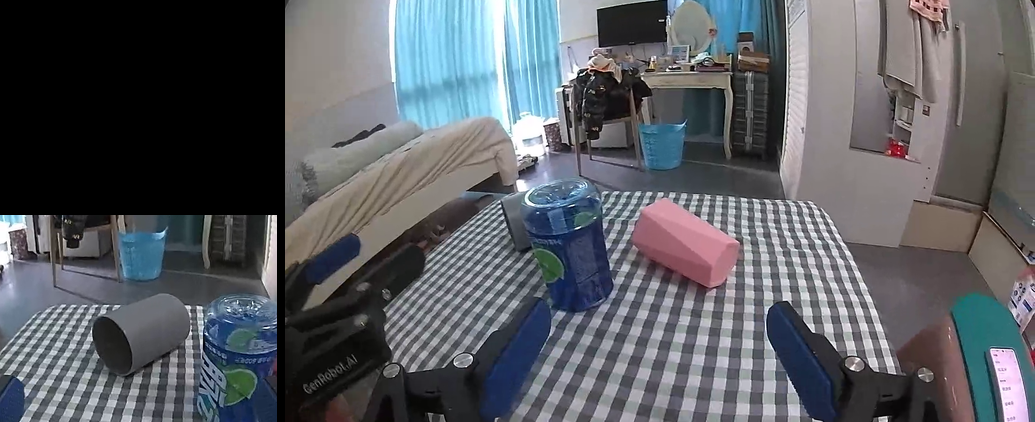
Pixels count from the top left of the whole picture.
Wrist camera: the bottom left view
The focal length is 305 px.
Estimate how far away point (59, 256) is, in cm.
257.6
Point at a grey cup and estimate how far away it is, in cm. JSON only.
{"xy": [140, 333], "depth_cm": 31.2}
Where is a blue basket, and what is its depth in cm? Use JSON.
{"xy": [143, 254], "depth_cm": 206.7}
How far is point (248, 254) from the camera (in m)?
2.36
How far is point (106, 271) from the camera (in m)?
2.33
